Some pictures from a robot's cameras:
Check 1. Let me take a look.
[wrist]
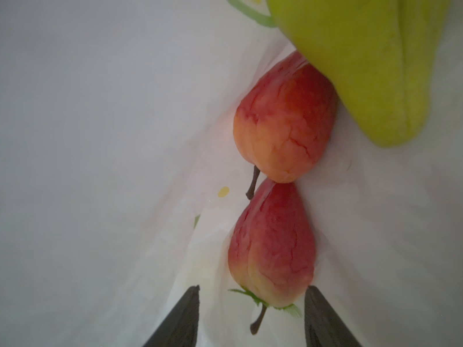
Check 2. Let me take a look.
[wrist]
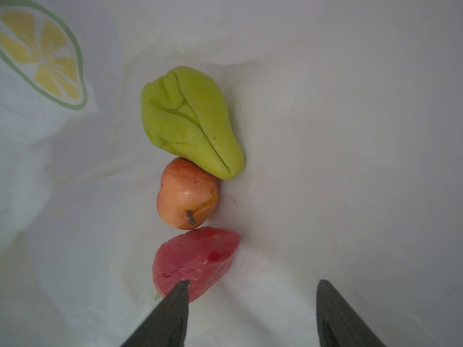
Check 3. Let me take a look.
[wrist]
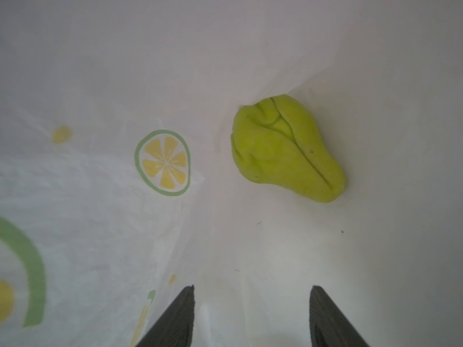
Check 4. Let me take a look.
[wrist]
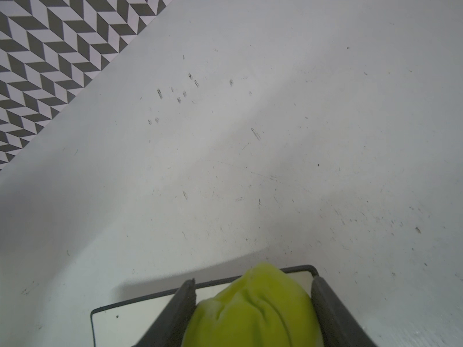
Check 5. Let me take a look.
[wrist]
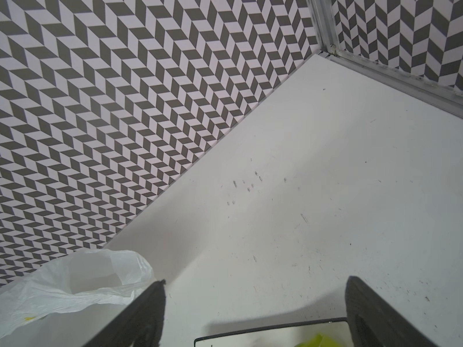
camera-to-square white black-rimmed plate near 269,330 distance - 23.0 centimetres
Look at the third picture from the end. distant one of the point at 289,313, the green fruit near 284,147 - the point at 289,313
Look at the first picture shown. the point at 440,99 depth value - 6.8 centimetres
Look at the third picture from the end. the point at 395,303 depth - 10.0 centimetres
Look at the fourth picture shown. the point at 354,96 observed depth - 16.1 centimetres
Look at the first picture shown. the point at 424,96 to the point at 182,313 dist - 11.6 centimetres
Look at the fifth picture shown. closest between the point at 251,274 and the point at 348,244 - the point at 348,244
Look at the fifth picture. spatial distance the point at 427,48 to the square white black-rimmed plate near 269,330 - 42.8 centimetres
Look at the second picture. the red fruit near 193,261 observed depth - 12.8 centimetres
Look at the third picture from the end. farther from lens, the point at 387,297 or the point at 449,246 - the point at 387,297
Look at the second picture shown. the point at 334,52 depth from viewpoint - 11.1 centimetres
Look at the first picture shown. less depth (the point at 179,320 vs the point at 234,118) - the point at 179,320
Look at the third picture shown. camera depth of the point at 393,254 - 10.0 centimetres
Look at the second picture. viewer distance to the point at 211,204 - 15.3 centimetres
